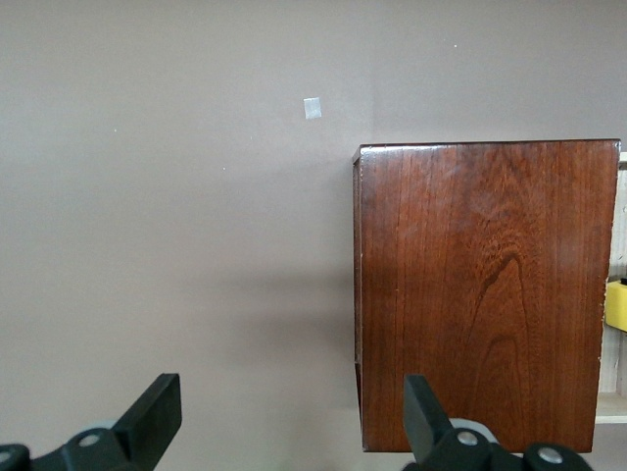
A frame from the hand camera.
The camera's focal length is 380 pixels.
| the box at (485, 289) approach depth from the fingertips | 23.3cm |
| the box at (485, 289) left or right of hand | Right |
